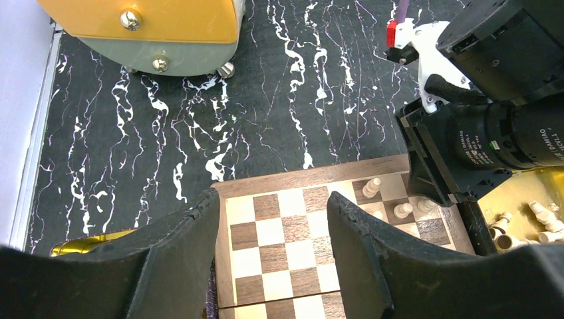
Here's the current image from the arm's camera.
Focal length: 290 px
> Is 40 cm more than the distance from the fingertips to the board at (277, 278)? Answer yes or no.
Yes
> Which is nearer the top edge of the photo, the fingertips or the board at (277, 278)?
The fingertips
